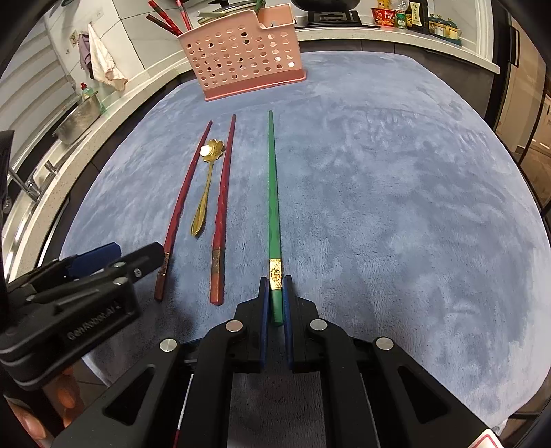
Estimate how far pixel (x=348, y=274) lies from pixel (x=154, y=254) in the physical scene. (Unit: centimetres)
Just about 12.7 cm.

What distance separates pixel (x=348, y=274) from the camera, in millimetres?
119 mm from the camera.

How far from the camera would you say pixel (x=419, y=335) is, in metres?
Roughly 0.089 m from the viewpoint.

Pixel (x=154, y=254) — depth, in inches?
Around 5.1 in.

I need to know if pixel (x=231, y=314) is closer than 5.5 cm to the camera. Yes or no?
no

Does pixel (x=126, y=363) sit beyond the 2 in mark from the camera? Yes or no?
yes

